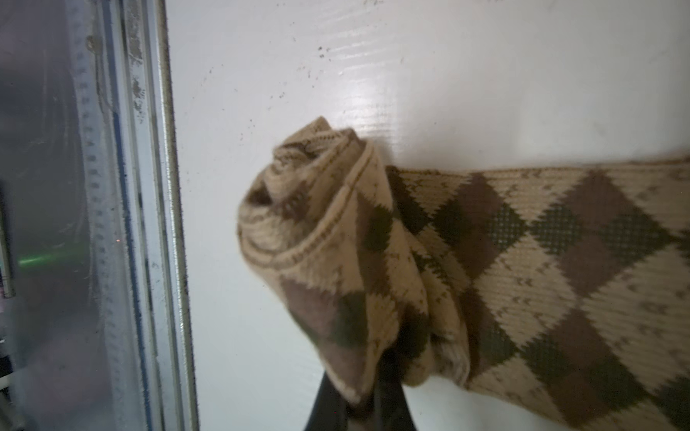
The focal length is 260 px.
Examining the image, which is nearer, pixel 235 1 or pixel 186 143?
pixel 235 1

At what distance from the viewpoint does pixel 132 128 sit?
20.3 centimetres

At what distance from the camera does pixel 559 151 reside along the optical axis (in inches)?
3.18

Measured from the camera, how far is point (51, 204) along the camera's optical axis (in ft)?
0.971

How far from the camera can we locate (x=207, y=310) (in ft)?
0.618

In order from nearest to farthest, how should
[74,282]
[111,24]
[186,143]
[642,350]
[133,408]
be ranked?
[642,350]
[186,143]
[111,24]
[133,408]
[74,282]

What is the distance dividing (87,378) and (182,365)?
19.4 centimetres

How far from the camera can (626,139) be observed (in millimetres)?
73

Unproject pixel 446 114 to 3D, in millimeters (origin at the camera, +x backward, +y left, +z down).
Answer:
(-96, -39, -36)

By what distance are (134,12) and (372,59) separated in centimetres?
19.0

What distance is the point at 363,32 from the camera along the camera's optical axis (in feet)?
0.354

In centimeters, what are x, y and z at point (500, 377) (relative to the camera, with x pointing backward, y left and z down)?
(-8.8, -5.4, 5.2)

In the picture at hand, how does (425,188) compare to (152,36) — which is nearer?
(425,188)

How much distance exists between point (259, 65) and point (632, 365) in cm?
18.3

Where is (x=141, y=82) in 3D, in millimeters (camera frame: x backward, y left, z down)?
(-191, 145, -89)

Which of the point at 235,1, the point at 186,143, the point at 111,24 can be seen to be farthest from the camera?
the point at 111,24

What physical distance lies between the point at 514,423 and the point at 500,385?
0.025m

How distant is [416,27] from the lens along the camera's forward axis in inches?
3.84

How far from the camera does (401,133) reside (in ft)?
0.346

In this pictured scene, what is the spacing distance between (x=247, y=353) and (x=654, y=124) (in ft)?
0.694

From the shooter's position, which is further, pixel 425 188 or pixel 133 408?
pixel 133 408

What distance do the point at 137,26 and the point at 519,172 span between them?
0.827 ft

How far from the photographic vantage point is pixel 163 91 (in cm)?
18.0
